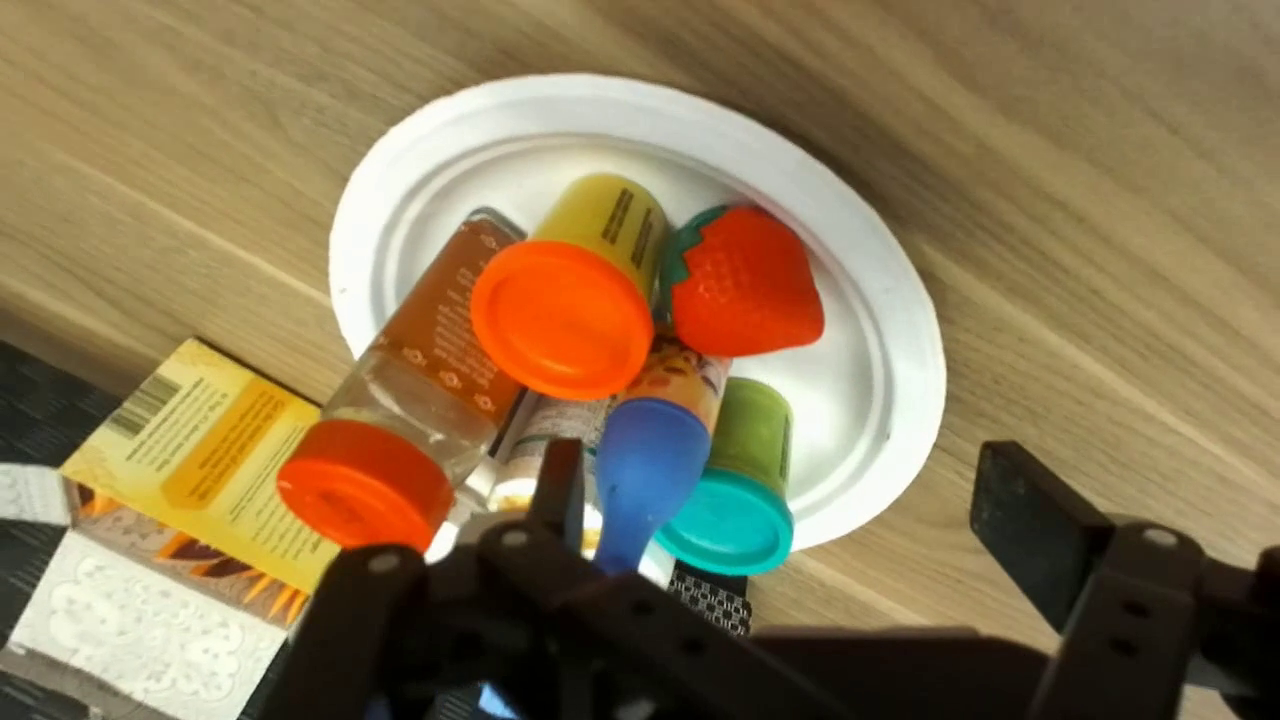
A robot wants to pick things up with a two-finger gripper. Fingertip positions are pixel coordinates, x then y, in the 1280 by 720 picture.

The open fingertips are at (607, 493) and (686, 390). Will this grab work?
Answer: Yes

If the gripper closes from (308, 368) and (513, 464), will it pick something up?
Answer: Yes

